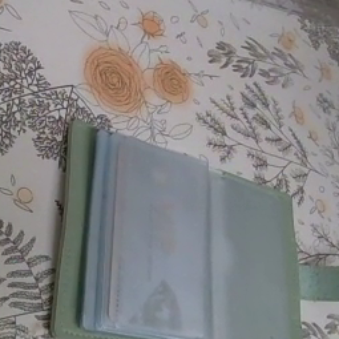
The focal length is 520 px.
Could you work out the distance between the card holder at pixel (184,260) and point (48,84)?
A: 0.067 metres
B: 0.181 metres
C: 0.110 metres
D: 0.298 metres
C
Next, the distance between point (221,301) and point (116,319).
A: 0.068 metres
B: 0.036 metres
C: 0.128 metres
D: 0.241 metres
A
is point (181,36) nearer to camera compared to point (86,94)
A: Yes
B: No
B
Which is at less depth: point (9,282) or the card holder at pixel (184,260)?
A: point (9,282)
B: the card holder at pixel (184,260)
A
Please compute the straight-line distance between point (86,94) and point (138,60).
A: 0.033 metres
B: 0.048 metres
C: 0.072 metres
B
